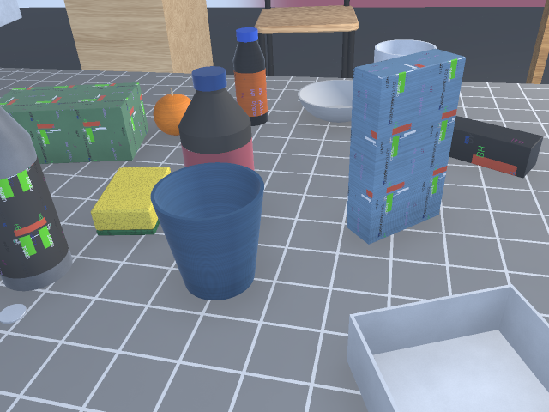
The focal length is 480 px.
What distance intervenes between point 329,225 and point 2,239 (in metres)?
0.298

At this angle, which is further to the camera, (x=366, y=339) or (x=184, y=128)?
(x=184, y=128)

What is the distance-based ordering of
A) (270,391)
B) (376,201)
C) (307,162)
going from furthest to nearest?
(307,162), (376,201), (270,391)

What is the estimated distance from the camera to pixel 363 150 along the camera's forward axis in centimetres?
42.2

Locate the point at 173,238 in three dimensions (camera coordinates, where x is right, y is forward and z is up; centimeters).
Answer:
(-7.8, 36.8, -2.5)

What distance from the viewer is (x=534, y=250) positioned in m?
0.444

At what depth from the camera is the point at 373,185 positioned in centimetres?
42.5

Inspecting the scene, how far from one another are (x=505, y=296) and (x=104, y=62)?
1.893 metres

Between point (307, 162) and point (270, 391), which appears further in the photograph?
point (307, 162)

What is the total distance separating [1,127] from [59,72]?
709 millimetres

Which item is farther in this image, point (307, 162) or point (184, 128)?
point (307, 162)

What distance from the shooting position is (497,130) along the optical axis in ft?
1.893

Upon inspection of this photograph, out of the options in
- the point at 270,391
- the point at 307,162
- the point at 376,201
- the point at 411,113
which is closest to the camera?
the point at 270,391

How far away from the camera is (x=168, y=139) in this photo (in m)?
0.688

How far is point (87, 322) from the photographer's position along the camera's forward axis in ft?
1.282

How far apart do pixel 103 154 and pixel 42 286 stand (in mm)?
247

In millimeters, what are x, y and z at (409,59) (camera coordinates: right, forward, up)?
(116, 409, 125)

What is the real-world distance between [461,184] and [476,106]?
0.258 m

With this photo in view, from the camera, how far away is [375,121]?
1.297ft

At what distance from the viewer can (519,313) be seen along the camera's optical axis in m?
0.333

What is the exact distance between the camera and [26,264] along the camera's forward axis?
41.2 cm

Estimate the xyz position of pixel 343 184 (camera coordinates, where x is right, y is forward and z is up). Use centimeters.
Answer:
(8.1, 55.9, 2.5)

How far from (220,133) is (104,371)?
21.2cm
